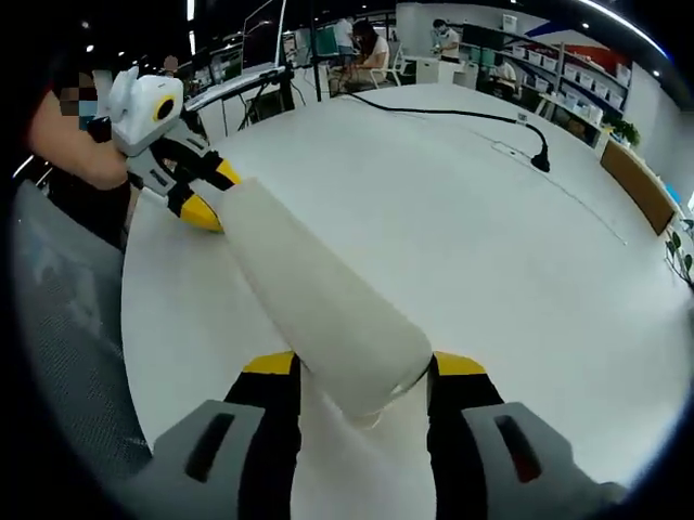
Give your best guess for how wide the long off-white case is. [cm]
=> 5.7
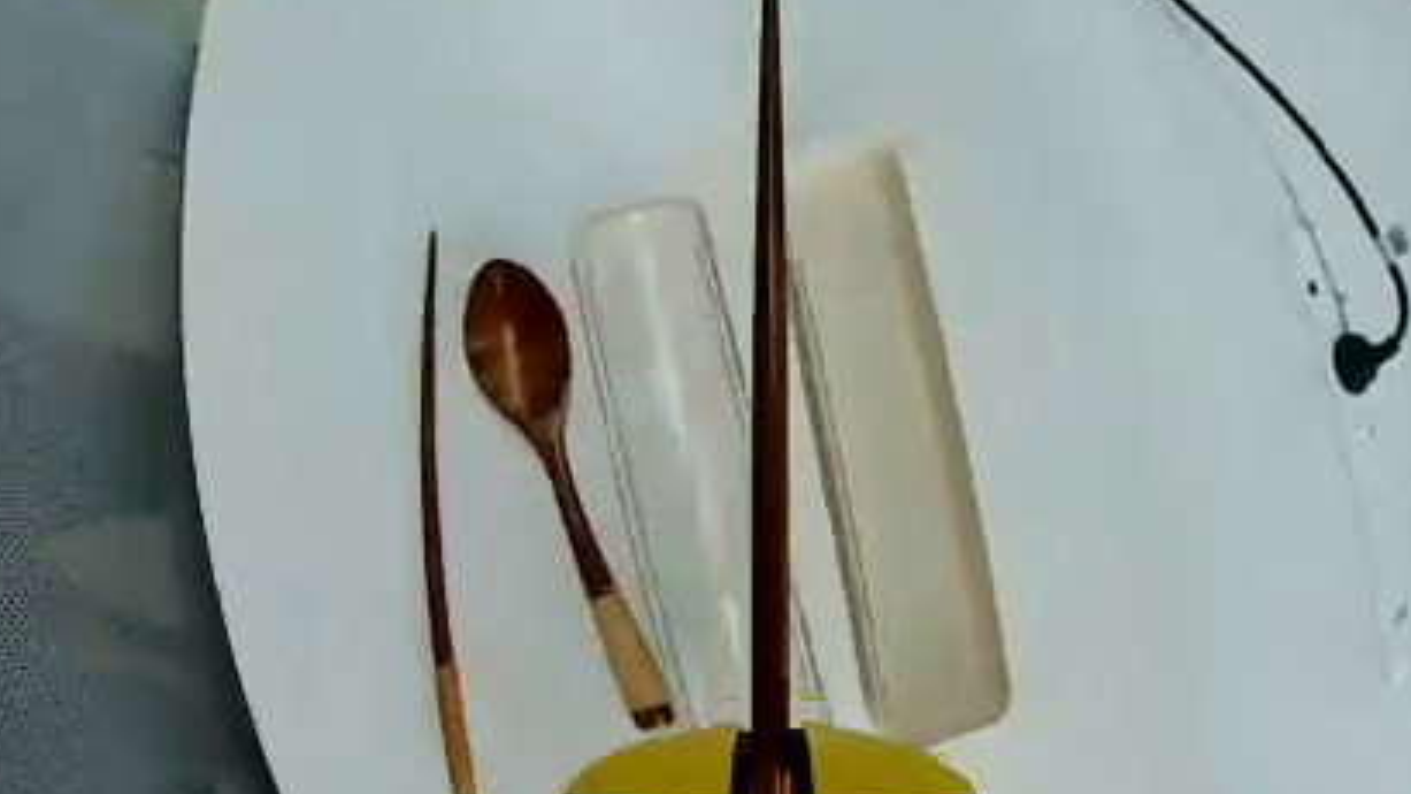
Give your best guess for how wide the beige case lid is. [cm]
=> 5.8
